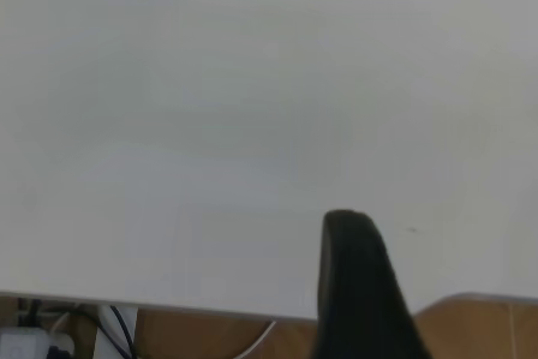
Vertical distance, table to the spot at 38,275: 0.0 centimetres
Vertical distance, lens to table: 46.5 centimetres
